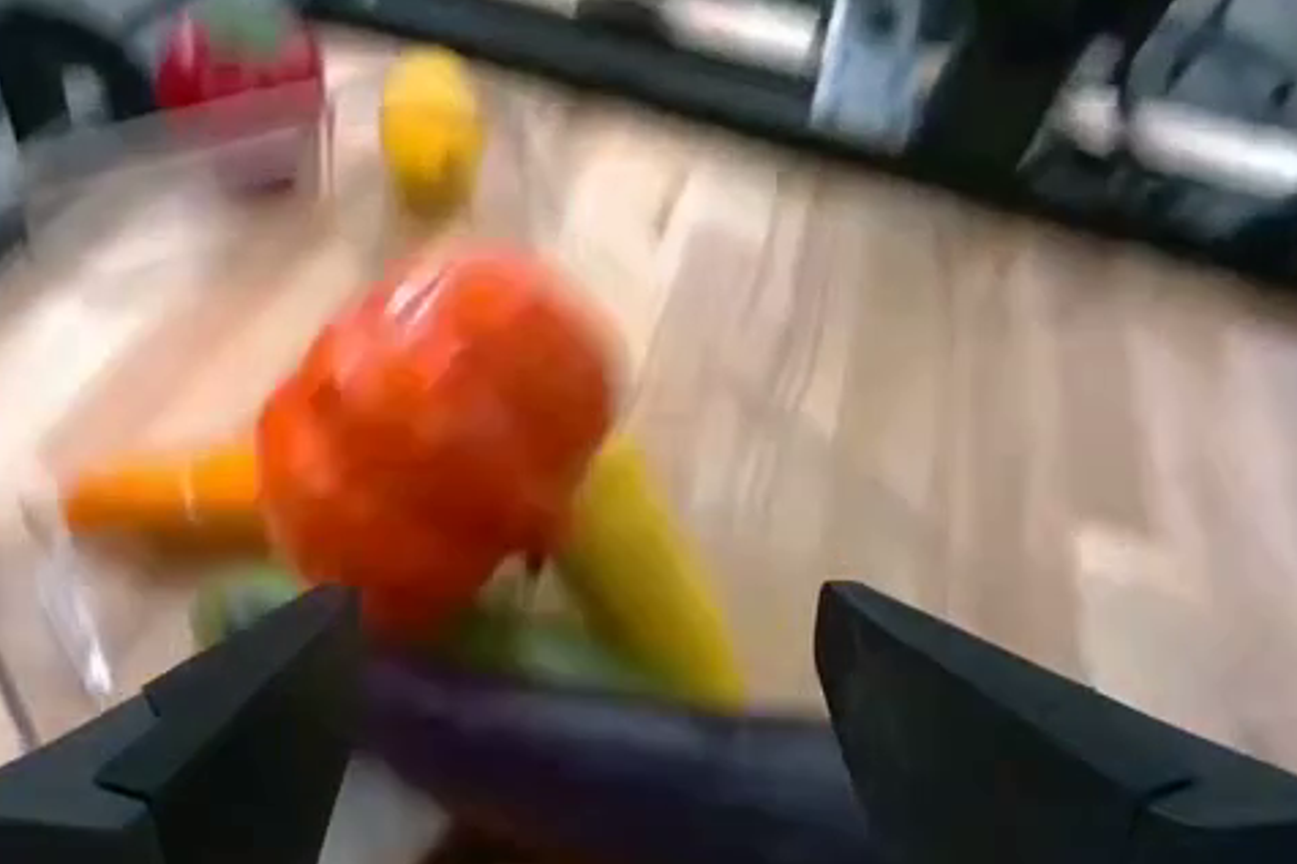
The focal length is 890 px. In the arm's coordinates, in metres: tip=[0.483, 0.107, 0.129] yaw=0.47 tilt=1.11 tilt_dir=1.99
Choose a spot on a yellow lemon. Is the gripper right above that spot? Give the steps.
Yellow lemon: pixel (434, 115)
Spot straight below the gripper: (550, 814)
Gap right in the picture ≈ -0.041 m
Gap up in the picture ≈ 0.302 m
Picture right, in the arm's axes = (cos(yaw), sin(yaw)) = (cos(0.47), sin(0.47)) = (0.892, 0.453)
Picture up, in the arm's axes = (-sin(yaw), cos(yaw)) = (-0.453, 0.892)
Move = gap right × picture right + gap up × picture up = -0.041 × (0.892, 0.453) + 0.302 × (-0.453, 0.892) = (-0.173, 0.251) m
Target = tip + move = (0.483, 0.107) + (-0.173, 0.251) = (0.310, 0.358) m
Length of the move = √((-0.173)² + 0.251²) = 0.305 m
Lined up (within 0.02 m)? 0.305 ≥ 0.02, so no
